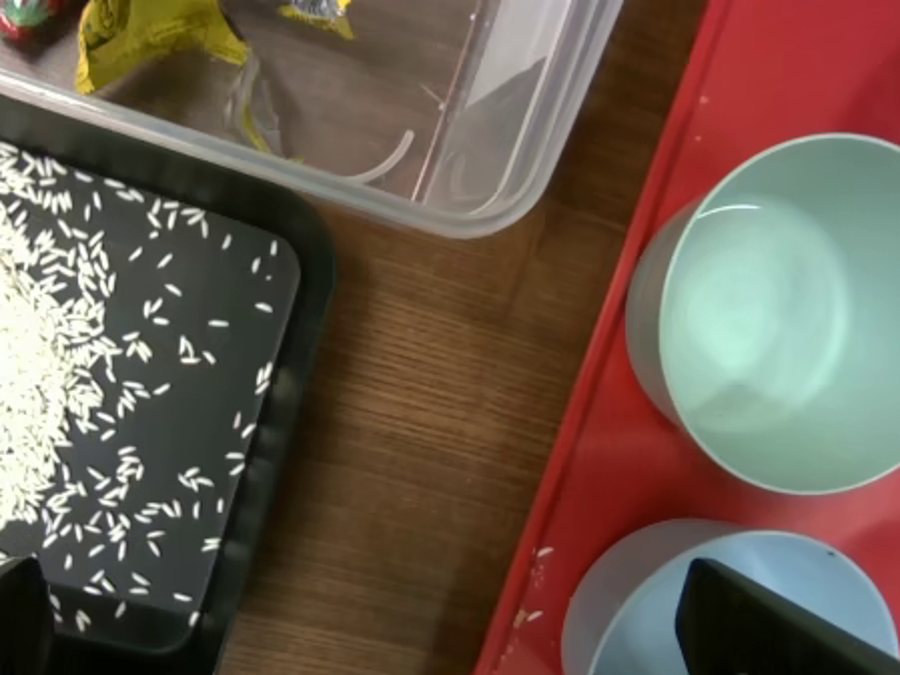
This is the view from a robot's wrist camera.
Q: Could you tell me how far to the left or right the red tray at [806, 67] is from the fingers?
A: right: 170 millimetres
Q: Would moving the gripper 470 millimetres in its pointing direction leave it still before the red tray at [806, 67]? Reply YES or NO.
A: NO
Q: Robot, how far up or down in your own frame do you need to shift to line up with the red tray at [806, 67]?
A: up: 66 millimetres
